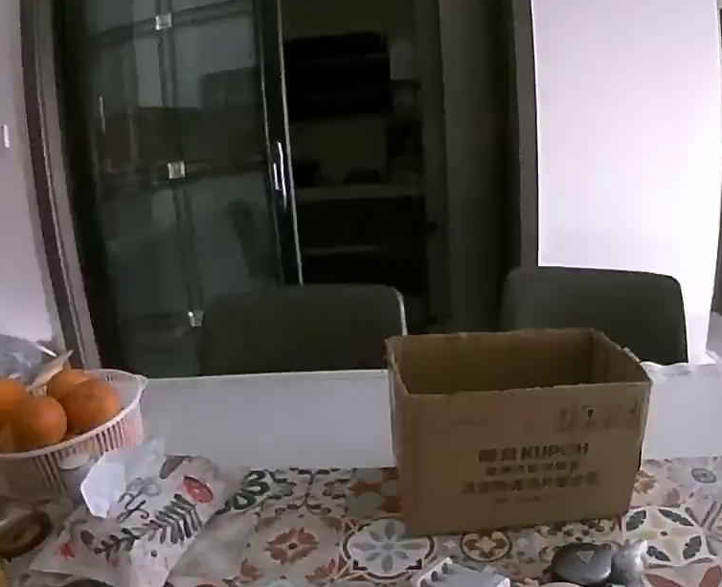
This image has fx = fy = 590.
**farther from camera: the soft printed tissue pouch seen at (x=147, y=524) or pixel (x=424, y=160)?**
pixel (x=424, y=160)

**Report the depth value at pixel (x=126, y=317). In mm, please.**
1993 millimetres

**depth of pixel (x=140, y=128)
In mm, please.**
1811 millimetres

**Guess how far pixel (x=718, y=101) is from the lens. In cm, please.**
152.1 centimetres

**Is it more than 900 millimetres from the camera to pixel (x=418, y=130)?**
yes

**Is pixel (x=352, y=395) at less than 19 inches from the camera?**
no

